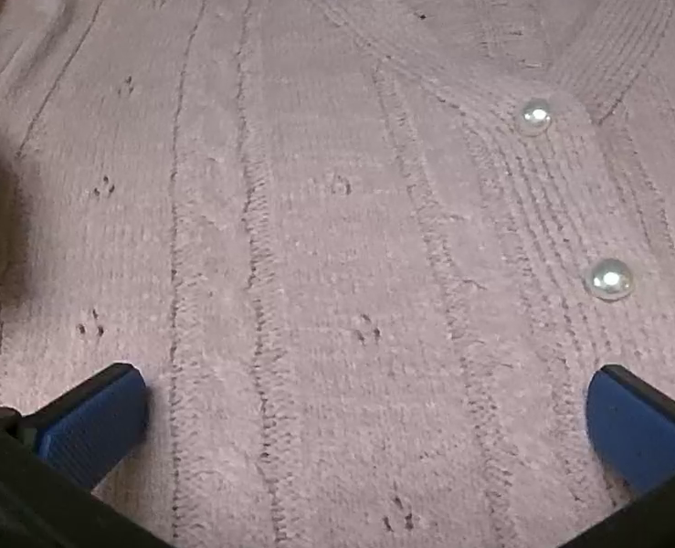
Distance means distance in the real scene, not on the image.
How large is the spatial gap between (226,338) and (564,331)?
8.4 cm

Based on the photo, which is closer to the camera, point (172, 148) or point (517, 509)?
point (517, 509)

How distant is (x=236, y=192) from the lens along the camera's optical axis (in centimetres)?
19.4

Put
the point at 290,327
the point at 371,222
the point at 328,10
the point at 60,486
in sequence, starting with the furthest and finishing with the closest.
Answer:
the point at 328,10
the point at 371,222
the point at 290,327
the point at 60,486

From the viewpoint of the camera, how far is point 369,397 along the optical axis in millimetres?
156

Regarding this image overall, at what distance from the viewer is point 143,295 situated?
0.172 metres

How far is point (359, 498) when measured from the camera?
0.140 m

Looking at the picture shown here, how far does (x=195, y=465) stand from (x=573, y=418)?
86mm

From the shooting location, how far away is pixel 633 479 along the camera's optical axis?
0.117 meters

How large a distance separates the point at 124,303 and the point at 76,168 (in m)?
0.055

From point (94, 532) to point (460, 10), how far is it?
241mm

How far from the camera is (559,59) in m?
0.234

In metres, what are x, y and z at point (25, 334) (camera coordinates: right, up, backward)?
(-0.081, -0.017, -0.163)

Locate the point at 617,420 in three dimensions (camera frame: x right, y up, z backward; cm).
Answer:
(5.5, -3.0, -12.5)

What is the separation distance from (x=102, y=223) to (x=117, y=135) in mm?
37

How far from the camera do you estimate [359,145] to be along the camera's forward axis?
205mm

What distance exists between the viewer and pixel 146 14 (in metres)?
0.249

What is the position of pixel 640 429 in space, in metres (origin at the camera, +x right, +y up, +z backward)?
(0.055, -0.029, -0.114)

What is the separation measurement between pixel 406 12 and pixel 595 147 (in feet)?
0.311

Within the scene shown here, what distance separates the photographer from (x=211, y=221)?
0.188 m

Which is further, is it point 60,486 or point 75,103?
point 75,103

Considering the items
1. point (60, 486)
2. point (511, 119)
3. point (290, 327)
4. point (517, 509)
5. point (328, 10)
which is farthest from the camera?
point (328, 10)

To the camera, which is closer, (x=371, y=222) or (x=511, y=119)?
(x=371, y=222)
